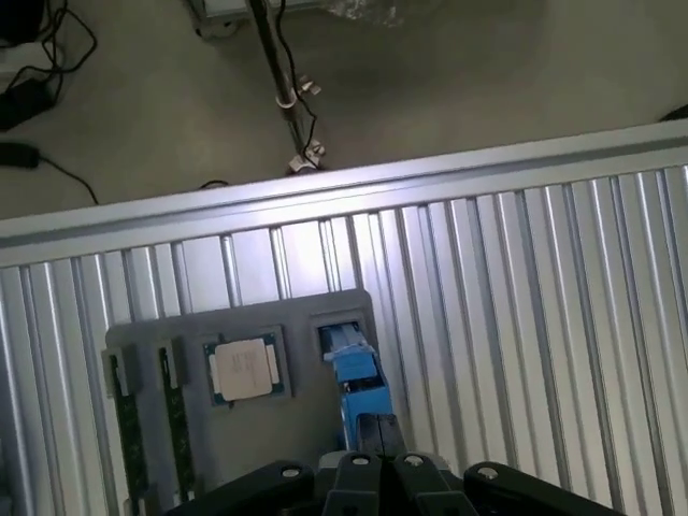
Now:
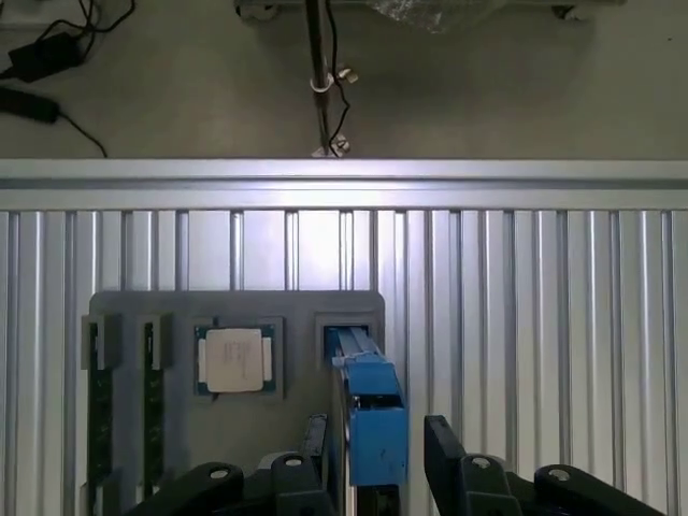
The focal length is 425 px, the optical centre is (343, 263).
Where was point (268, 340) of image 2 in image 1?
[271, 347]
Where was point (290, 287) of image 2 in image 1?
[284, 296]
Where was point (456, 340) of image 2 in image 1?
[440, 321]
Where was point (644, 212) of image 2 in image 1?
[594, 180]
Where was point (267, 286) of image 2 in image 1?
[263, 298]
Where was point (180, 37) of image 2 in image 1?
[145, 65]
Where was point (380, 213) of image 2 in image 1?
[354, 217]
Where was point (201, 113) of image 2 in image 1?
[177, 137]
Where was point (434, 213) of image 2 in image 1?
[404, 210]
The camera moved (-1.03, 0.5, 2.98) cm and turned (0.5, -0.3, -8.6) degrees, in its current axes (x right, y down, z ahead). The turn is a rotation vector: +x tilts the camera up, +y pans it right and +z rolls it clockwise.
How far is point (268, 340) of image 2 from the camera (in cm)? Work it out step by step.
Same point in image 1: (271, 347)
Lens distortion: small
Without the rotation = (271, 347) rotated by (-0.5, 0.3, 8.6) degrees = (261, 339)
Disparity in x = 261 - 268 = -7 px, too small to triangulate
Depth ≈ 28.0 cm
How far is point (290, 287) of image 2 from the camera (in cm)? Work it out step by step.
Same point in image 1: (284, 296)
Lens distortion: small
Without the rotation = (284, 296) rotated by (-0.5, 0.3, 8.6) degrees = (282, 291)
Disparity in x = 282 - 290 = -8 px, too small to triangulate
Depth ≈ 30.5 cm
